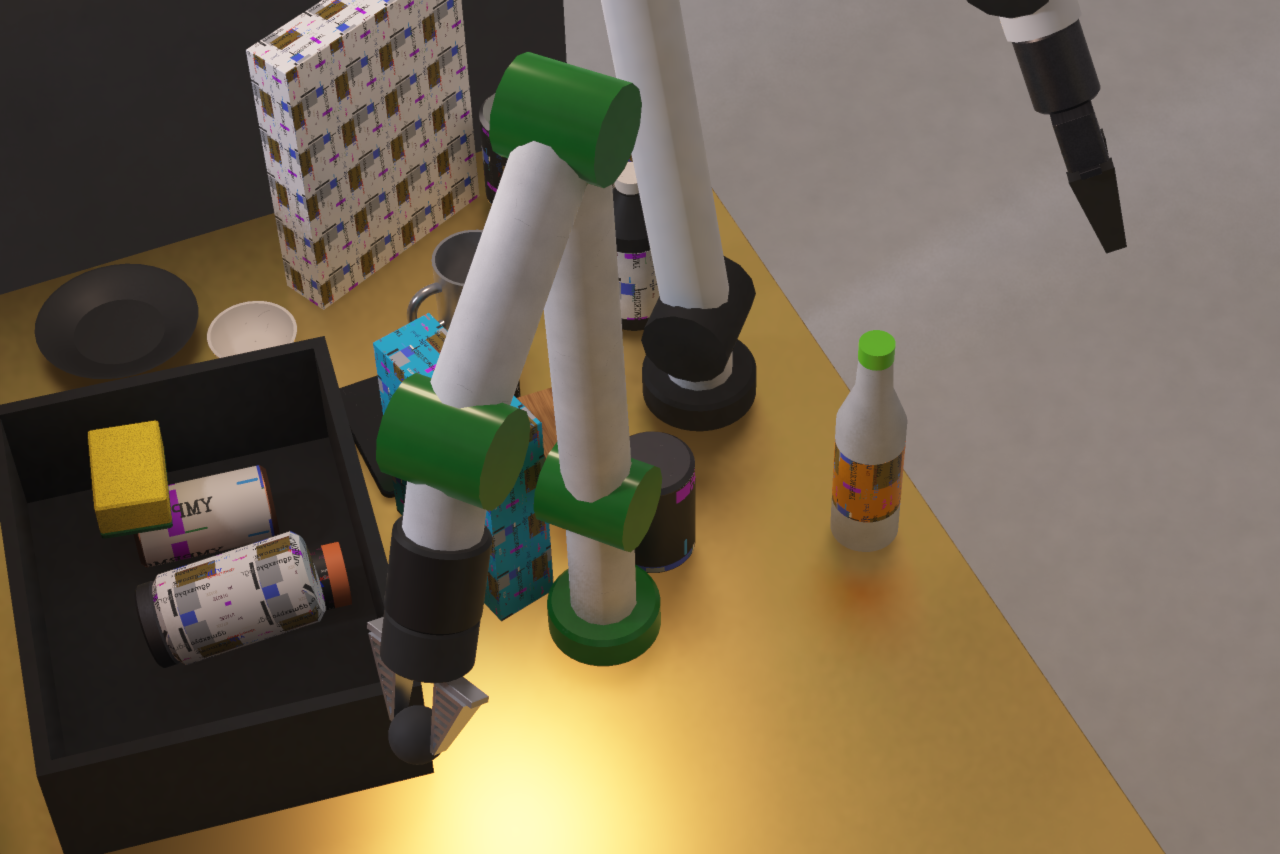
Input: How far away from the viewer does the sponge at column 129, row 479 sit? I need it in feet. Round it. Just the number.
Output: 7
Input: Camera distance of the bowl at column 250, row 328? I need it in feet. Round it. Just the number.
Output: 8
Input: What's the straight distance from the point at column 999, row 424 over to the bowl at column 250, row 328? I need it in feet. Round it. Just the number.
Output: 4
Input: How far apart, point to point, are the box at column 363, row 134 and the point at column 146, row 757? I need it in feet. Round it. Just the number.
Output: 2
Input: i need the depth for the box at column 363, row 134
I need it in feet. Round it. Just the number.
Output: 8
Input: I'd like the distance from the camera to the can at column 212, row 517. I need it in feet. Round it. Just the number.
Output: 7
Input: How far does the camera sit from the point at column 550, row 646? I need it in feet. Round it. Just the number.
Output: 7
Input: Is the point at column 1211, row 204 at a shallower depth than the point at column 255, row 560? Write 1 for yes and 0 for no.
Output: 0
